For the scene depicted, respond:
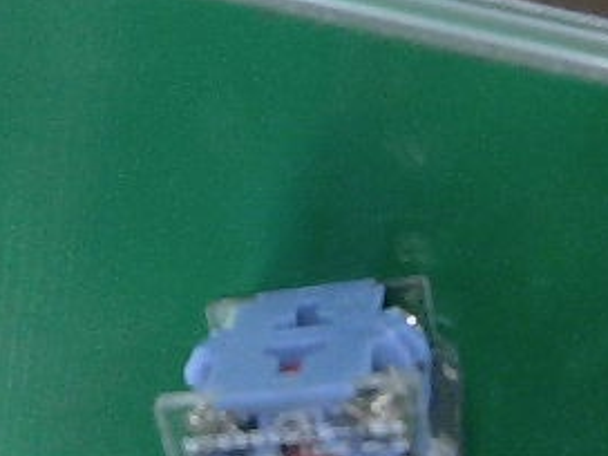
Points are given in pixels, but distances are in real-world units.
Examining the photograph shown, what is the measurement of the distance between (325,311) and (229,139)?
26 mm

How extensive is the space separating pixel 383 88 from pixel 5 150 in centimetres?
5.1

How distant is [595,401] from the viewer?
0.15 m

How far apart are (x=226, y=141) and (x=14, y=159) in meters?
0.03

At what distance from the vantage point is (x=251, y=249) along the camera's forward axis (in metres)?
0.14

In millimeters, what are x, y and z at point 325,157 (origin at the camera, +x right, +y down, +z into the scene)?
(3, -9, 134)

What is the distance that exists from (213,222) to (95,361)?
0.096ft

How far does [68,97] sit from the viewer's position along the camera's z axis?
5.22 inches

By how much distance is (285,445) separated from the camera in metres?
0.13

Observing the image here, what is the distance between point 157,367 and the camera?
15.0 cm

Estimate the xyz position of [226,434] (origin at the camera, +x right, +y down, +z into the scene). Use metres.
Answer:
(-0.009, 0.025, 0.127)

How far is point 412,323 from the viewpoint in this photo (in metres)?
0.14

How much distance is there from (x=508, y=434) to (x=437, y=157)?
44mm

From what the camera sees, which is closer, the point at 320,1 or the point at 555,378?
the point at 320,1

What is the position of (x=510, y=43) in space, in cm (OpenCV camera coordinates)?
(2.5, -2.3, 12.8)

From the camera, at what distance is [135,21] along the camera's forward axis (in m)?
0.13

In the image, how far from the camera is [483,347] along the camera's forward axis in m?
0.14

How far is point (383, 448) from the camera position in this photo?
0.12 metres

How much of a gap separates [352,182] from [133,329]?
3.9 centimetres
